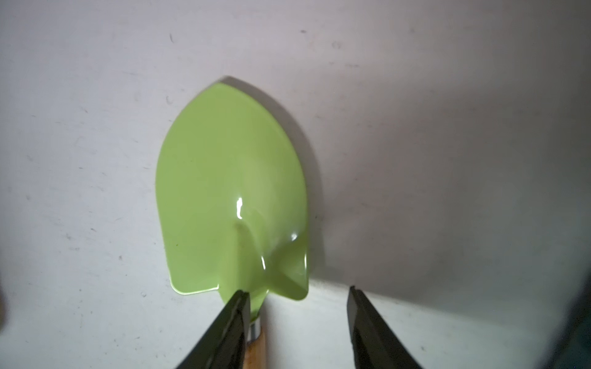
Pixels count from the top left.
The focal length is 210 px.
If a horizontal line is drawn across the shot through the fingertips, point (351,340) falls below it.
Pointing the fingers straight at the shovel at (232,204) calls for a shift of 3.1 cm to the left and 3.5 cm up.
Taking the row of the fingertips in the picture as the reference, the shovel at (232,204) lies above it.
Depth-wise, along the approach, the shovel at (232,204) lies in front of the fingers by 2.1 cm.
